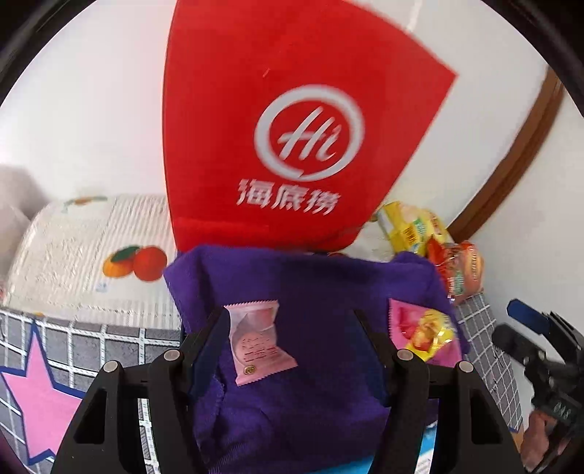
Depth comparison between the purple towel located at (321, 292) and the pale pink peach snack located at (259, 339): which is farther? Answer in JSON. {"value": "purple towel"}
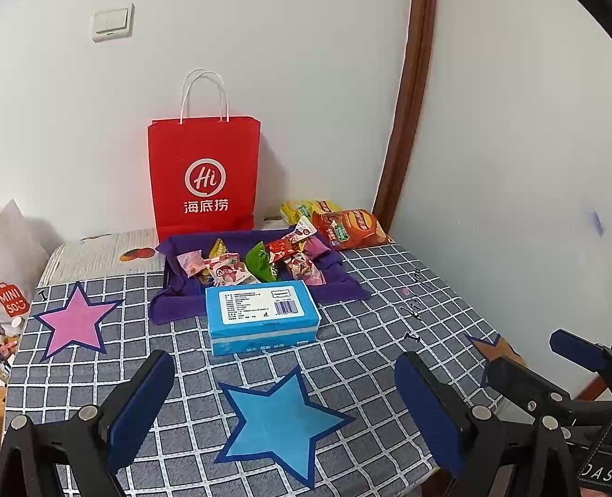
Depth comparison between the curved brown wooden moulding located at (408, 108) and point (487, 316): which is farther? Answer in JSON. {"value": "curved brown wooden moulding located at (408, 108)"}
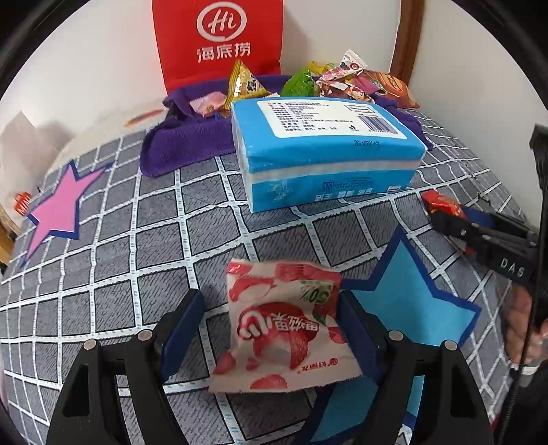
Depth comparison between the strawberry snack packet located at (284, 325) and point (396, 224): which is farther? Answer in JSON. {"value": "point (396, 224)"}
